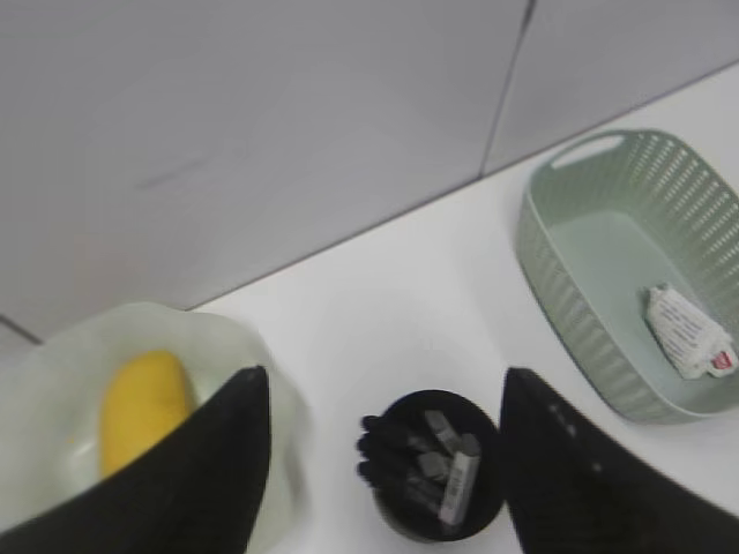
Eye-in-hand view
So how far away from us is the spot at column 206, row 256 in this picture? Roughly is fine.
It's roughly 425 mm from the lens.
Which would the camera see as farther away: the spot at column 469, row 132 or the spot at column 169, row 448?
Probably the spot at column 469, row 132.
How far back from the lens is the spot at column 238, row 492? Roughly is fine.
About 99 mm from the camera.
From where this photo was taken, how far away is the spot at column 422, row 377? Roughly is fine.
About 451 mm.
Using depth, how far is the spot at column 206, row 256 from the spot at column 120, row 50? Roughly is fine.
Roughly 188 mm in a straight line.
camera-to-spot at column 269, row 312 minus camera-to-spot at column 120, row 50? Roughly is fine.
212 mm.
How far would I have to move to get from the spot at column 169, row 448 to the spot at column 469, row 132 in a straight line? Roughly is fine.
approx 421 mm
